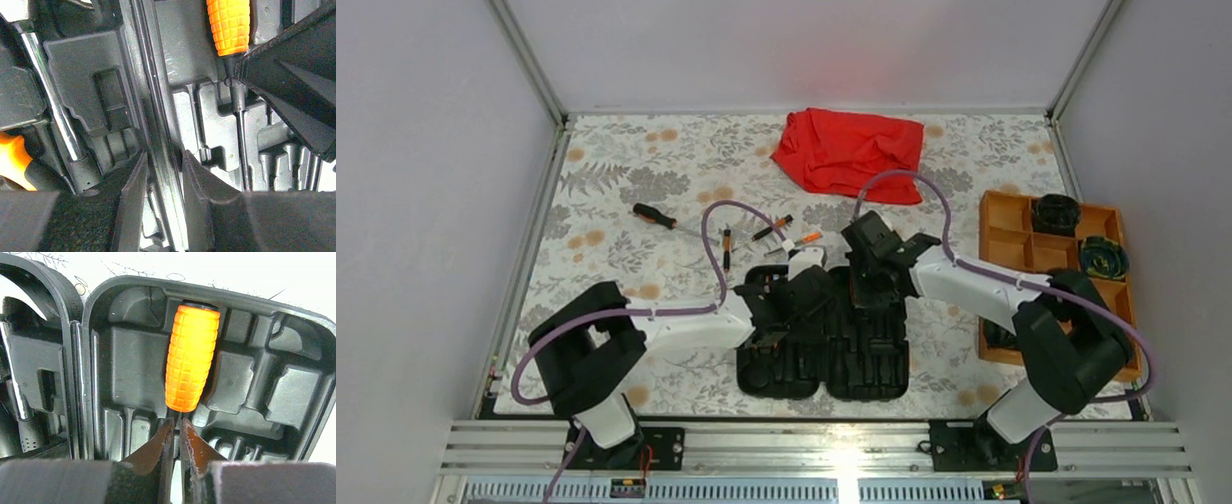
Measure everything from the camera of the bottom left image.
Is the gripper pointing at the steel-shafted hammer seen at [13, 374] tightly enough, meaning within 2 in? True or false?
false

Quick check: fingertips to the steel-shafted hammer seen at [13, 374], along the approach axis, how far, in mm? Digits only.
32

